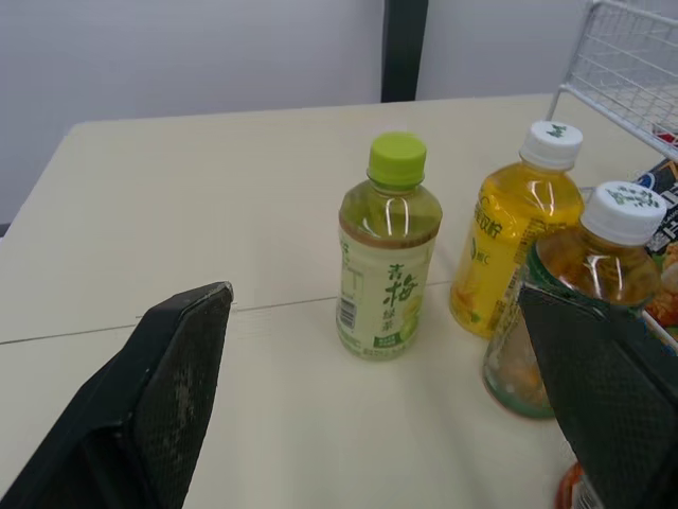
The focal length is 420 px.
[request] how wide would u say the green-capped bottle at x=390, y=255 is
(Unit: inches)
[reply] 2.2
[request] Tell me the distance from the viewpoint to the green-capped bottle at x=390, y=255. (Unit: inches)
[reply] 9.2
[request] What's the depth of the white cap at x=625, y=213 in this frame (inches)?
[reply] 7.1
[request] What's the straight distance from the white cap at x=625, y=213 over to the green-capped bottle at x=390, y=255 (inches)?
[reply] 4.4
